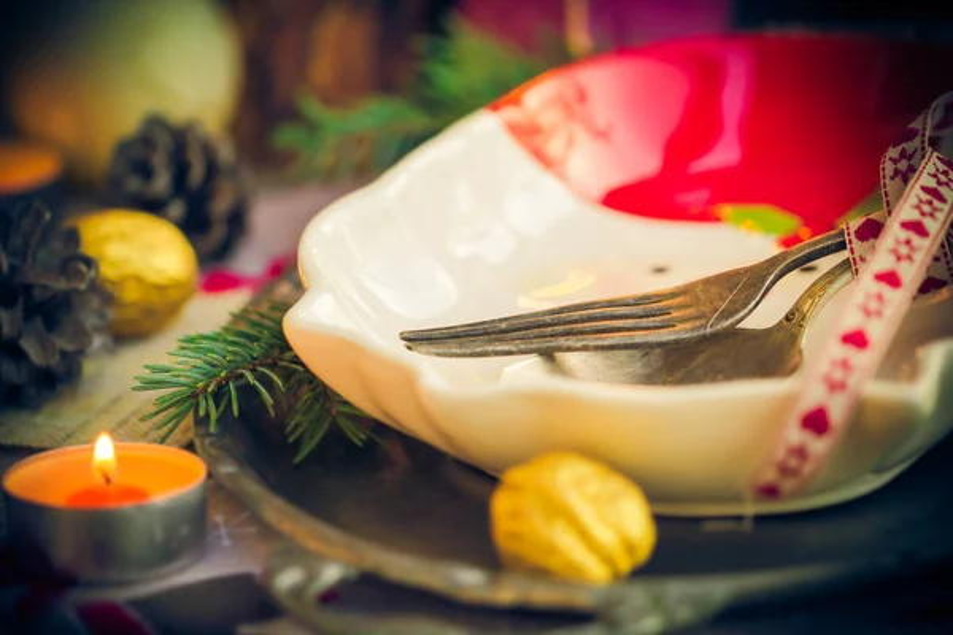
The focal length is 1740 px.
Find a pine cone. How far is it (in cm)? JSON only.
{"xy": [181, 183], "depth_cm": 57.5}
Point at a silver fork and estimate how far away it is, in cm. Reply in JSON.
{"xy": [629, 313], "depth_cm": 37.8}
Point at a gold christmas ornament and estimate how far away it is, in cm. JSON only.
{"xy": [571, 519], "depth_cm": 32.2}
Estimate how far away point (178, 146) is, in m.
0.577
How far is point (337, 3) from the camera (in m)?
0.716
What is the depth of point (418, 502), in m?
0.362
